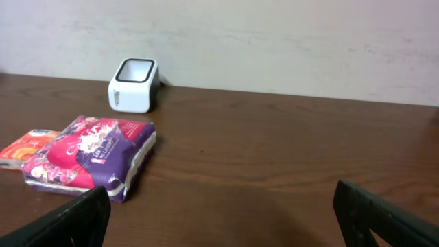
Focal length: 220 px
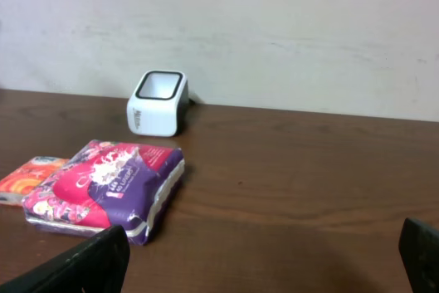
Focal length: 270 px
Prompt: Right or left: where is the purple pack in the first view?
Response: left

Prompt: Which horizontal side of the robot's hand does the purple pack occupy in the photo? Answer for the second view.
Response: left

